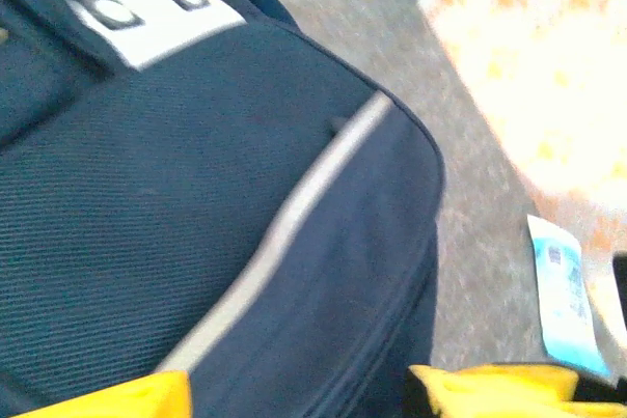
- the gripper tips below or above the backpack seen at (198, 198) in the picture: below
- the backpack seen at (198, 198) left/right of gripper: left
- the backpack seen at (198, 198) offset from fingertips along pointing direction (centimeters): 10.1
